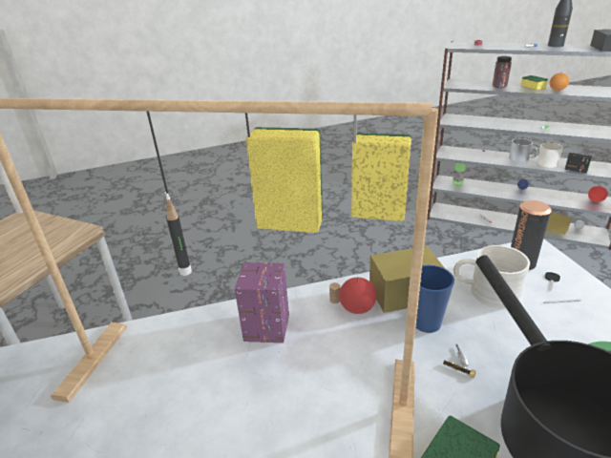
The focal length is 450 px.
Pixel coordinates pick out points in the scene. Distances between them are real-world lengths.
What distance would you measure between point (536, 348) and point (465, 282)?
241 mm

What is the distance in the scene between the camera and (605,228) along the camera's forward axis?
7.068 feet

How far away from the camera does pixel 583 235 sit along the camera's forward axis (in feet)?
6.94

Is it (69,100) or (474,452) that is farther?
(474,452)

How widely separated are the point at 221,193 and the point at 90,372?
2.06m

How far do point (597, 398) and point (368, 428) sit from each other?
1.041 feet

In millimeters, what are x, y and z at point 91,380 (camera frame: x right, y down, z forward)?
(-338, 239, 709)

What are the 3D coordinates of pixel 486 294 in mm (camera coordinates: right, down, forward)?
(321, 116, 798)

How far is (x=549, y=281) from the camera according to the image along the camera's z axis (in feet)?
2.81

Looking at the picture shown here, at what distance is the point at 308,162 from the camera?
46.6cm

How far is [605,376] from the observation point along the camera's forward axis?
0.60 meters

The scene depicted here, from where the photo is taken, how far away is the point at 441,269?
0.75 m

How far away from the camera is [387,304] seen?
79.5cm

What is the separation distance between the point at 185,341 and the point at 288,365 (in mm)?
190

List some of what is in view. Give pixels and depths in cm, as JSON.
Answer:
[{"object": "marker", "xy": [178, 239], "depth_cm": 55.3}, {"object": "box", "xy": [263, 301], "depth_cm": 71.0}, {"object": "sponge", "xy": [380, 176], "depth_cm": 45.5}]

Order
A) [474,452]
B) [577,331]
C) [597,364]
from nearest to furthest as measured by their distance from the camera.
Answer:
[474,452] → [597,364] → [577,331]

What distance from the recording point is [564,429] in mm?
592

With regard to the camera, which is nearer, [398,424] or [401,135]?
[401,135]
